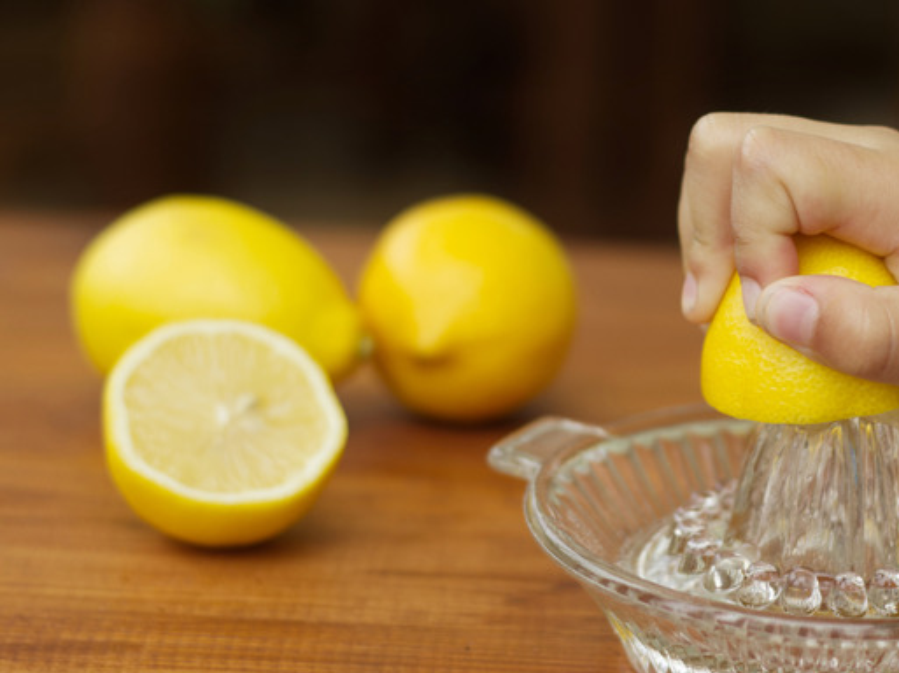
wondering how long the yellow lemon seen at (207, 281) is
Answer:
8.0 cm
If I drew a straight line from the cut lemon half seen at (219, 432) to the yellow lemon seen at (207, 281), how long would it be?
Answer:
7.2 cm
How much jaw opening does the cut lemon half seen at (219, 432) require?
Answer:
6.1 cm
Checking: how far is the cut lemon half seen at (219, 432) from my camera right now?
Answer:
53.1 cm
